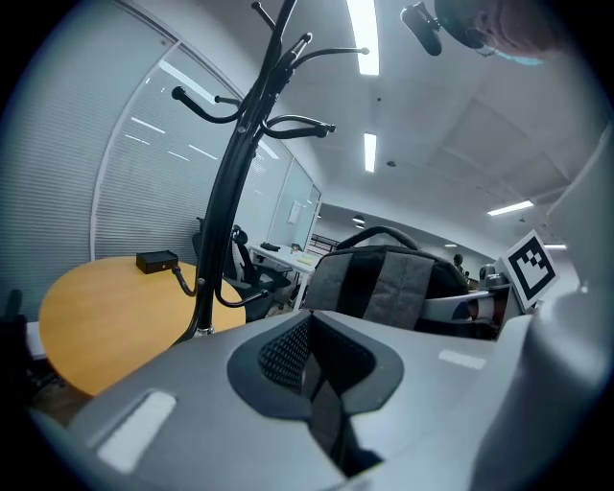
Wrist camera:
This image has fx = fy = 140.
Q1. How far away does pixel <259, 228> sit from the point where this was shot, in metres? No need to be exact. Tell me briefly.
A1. Approximately 2.1 meters.

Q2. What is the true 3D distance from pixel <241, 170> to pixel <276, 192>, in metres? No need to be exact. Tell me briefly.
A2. Approximately 2.1 meters.

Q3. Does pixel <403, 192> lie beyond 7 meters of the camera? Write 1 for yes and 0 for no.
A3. 0

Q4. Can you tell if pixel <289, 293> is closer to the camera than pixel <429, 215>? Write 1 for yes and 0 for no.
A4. 1

